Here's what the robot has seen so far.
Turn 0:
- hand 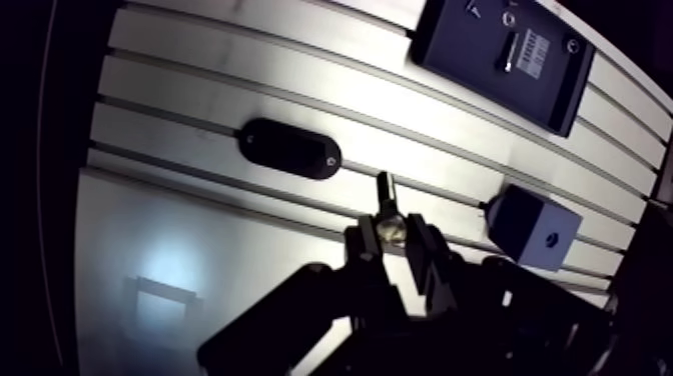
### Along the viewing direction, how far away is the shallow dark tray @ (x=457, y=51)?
0.361 meters

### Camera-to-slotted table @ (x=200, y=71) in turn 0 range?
0.351 meters

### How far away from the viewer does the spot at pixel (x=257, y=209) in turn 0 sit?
0.398 meters

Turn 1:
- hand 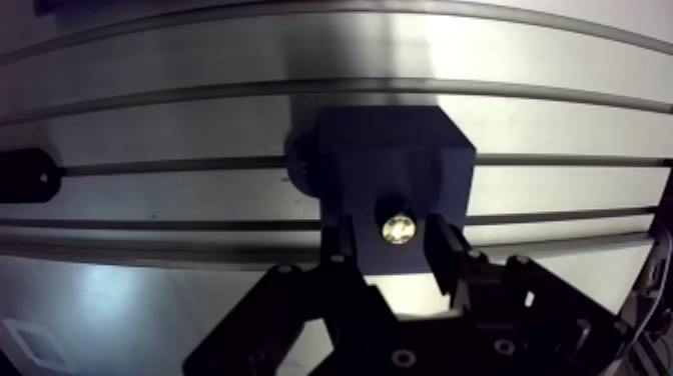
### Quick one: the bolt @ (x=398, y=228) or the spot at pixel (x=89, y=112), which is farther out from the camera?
the spot at pixel (x=89, y=112)

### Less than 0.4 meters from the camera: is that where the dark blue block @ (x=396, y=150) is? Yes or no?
yes

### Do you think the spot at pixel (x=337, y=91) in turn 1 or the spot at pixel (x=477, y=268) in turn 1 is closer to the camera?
the spot at pixel (x=477, y=268) in turn 1

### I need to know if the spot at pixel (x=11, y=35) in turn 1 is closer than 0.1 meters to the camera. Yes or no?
no

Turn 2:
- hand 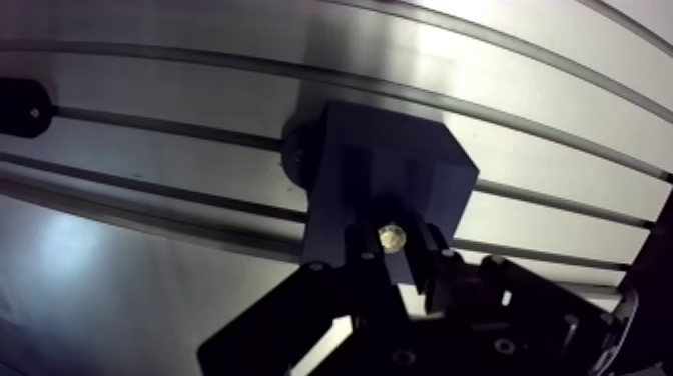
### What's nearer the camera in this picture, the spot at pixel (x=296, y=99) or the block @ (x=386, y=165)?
the block @ (x=386, y=165)

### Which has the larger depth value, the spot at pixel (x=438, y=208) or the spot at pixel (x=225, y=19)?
the spot at pixel (x=225, y=19)

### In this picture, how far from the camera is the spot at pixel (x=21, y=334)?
0.356 meters

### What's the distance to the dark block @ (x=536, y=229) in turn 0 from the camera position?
0.368 meters

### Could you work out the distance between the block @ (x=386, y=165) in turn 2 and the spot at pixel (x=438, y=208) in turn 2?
0.034 meters

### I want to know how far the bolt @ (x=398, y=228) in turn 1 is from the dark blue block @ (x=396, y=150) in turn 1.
0.037 meters

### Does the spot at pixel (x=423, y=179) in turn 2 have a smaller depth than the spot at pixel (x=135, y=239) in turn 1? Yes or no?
yes

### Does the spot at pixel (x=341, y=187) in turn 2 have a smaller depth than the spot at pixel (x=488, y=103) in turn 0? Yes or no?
yes

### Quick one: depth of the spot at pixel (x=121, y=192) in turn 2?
0.267 meters

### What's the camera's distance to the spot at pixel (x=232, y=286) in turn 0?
0.410 meters

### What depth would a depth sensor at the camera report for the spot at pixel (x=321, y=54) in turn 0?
0.362 meters

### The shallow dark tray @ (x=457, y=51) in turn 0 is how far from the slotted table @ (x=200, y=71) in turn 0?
0.260 meters

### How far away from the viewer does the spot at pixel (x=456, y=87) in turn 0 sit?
0.382 meters

